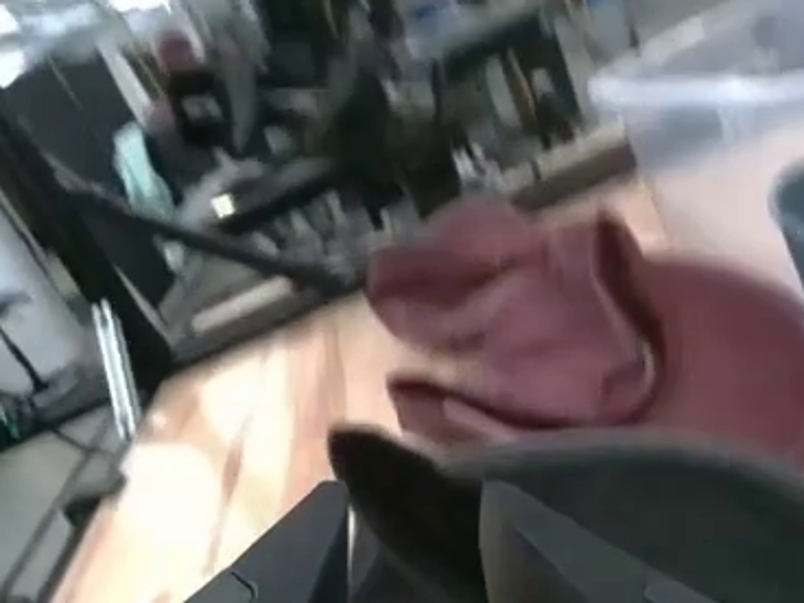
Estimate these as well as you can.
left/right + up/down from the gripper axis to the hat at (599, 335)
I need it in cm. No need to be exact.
14 cm to the right, then 7 cm down
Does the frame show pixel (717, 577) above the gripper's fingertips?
No
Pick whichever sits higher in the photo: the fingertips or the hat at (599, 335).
The hat at (599, 335)
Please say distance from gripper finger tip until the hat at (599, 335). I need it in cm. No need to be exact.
About 36 cm
